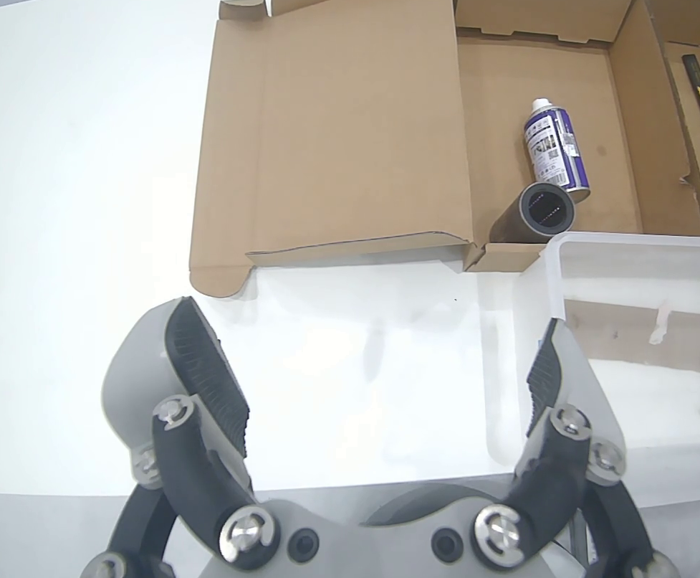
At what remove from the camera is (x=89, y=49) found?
41.7 centimetres

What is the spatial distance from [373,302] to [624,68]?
403mm

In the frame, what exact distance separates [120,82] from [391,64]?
316mm

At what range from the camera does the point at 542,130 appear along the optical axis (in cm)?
33.2

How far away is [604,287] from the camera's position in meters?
0.333

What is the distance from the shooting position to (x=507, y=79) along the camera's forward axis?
389 millimetres

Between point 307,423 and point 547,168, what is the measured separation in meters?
0.338

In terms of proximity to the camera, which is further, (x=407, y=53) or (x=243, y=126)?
(x=243, y=126)

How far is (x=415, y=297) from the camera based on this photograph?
33.8 cm

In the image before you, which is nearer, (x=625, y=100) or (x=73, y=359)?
(x=73, y=359)

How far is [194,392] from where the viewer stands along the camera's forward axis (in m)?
0.094

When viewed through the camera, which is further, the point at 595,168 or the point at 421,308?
the point at 595,168

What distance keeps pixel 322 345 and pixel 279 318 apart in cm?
5.0

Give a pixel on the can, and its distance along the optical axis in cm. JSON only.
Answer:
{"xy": [555, 148], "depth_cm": 32.1}

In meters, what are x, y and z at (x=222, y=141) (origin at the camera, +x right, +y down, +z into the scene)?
(-0.135, -0.156, 0.372)

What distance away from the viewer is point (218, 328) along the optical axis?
1.115ft

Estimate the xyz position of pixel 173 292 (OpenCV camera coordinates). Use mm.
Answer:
(-175, 4, 348)

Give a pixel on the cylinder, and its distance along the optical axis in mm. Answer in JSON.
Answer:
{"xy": [540, 211], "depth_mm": 298}

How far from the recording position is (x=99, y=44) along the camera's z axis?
418 millimetres
